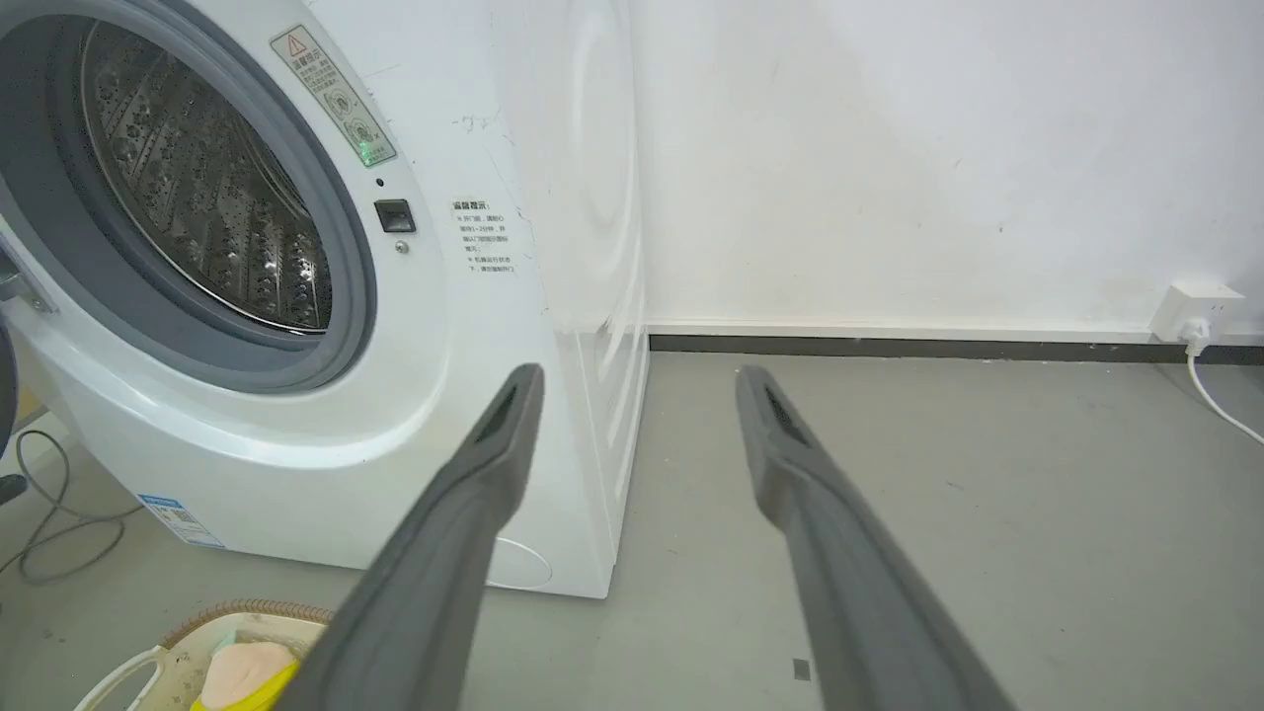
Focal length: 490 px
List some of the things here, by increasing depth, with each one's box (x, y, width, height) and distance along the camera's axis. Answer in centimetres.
beige laundry basket: [76, 599, 256, 112], 43.6 cm
white washing machine: [0, 0, 647, 597], 68.2 cm

